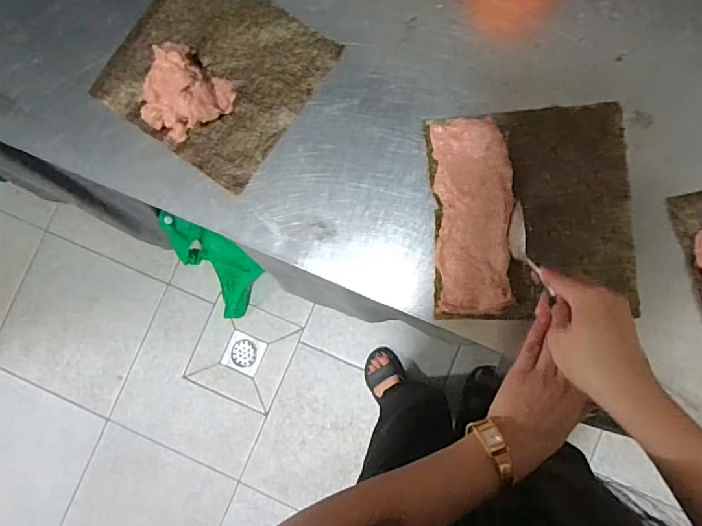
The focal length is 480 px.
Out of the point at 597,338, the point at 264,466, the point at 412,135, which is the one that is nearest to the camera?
the point at 597,338

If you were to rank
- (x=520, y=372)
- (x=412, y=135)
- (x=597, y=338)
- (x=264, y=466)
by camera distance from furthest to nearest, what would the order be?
1. (x=264, y=466)
2. (x=412, y=135)
3. (x=520, y=372)
4. (x=597, y=338)

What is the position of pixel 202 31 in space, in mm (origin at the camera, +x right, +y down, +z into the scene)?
(-155, -241, 501)

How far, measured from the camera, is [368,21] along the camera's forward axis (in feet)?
1.606

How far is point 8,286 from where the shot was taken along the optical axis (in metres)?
1.360

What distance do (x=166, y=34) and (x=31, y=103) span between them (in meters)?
0.159

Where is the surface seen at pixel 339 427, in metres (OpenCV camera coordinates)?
(-0.030, 0.432, 1.273)

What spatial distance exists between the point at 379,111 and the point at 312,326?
885 millimetres

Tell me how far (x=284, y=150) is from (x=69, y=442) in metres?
1.258

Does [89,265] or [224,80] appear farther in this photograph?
[89,265]

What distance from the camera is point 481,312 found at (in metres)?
0.453

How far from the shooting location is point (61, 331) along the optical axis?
1.349 meters

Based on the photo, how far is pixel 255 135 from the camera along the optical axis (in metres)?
0.488

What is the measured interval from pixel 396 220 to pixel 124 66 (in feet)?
1.062

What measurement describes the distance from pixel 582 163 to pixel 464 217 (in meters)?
0.125

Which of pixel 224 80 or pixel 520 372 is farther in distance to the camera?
pixel 224 80

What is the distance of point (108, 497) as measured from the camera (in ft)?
4.310

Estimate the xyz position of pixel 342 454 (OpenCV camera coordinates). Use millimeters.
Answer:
(-22, 496, 1254)

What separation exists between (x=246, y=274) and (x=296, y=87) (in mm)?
841

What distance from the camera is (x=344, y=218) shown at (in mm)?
476

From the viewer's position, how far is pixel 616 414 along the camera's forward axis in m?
0.317

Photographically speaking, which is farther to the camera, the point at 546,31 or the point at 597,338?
the point at 546,31

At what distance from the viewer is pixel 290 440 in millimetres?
1275
